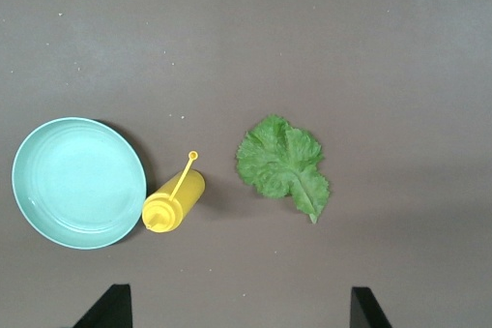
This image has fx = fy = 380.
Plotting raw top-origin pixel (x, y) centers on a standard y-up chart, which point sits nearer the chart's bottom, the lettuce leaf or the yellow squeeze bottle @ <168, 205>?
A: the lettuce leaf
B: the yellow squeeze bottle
A
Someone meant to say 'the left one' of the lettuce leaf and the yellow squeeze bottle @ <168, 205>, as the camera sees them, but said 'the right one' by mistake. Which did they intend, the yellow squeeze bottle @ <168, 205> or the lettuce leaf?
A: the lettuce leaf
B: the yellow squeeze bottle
B
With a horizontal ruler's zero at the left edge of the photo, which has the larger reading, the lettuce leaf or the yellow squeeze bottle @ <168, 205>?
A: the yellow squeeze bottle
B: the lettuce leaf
B
